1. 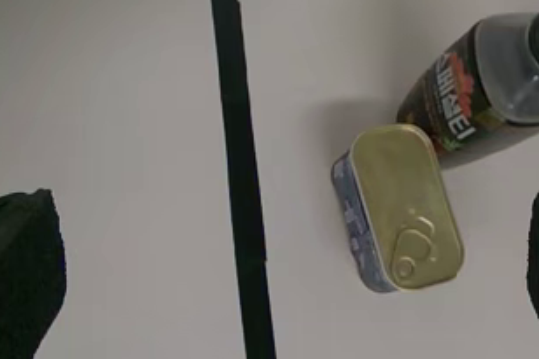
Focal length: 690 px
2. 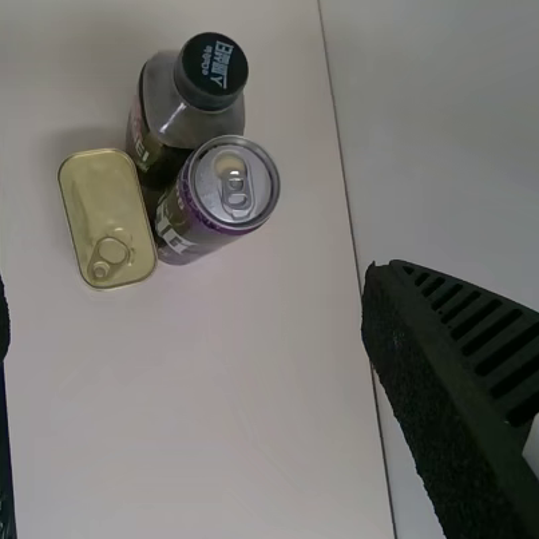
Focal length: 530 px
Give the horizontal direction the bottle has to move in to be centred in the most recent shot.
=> right
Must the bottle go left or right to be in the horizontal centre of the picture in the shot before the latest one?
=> left
